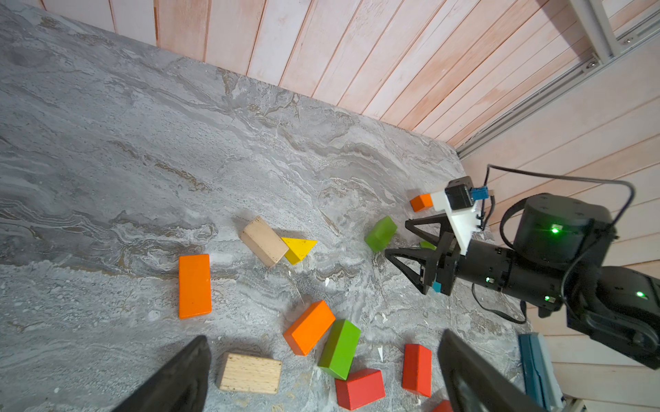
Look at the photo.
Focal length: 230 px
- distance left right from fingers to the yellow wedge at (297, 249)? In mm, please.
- left: 36 mm
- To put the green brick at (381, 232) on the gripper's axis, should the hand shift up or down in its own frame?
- down
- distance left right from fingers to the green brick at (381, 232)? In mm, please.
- right: 100 mm
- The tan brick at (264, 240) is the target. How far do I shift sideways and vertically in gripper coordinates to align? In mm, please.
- left: 76 mm and down: 78 mm
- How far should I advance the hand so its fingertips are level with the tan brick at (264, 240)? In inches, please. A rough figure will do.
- 7 in
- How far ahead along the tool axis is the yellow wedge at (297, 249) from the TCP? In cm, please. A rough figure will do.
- 20 cm
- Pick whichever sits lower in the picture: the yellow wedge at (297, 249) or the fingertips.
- the fingertips
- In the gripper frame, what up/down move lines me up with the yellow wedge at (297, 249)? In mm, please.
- down: 99 mm
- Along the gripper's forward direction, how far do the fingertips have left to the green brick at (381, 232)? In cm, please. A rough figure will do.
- 28 cm
